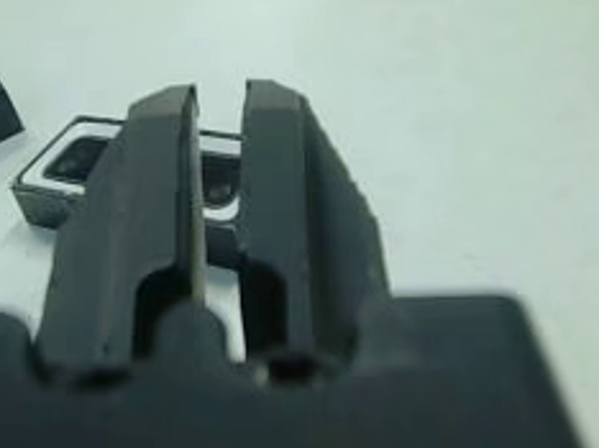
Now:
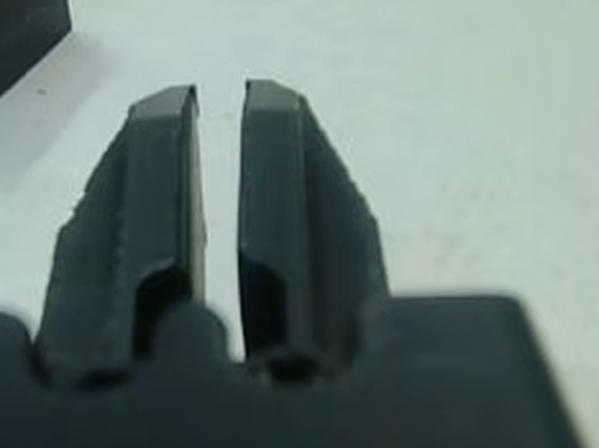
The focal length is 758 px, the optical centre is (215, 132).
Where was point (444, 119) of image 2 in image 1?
out of view
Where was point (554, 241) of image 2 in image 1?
out of view
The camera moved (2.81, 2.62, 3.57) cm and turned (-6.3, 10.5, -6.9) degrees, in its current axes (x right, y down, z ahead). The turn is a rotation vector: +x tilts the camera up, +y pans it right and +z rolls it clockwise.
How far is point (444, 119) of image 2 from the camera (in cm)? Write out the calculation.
Match in image 1: out of view, so can't triangulate
Estimated depth ≈ 21.7 cm
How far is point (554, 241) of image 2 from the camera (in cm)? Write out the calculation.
Match in image 1: out of view, so can't triangulate
Estimated depth ≈ 18.2 cm
